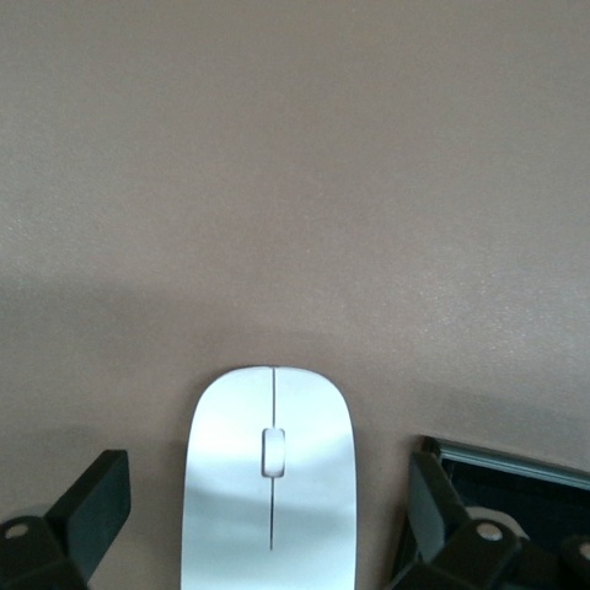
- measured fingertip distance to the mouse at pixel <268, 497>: 0.7 in
